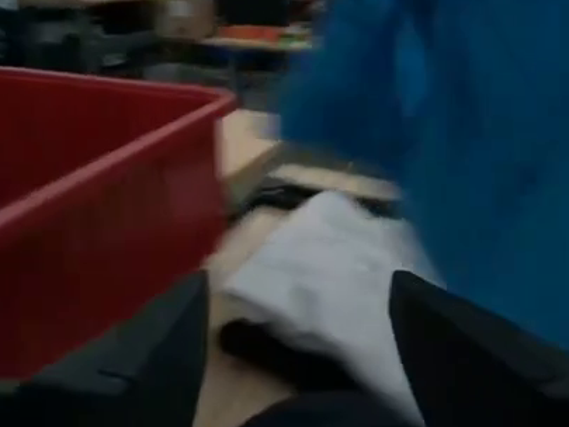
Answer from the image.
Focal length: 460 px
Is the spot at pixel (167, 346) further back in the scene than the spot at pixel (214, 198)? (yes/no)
no

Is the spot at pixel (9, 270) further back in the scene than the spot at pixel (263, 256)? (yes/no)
no

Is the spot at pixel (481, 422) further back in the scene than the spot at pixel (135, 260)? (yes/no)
no

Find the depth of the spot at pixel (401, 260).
about 54.4 cm

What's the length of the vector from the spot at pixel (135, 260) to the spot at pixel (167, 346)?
about 40.2 cm

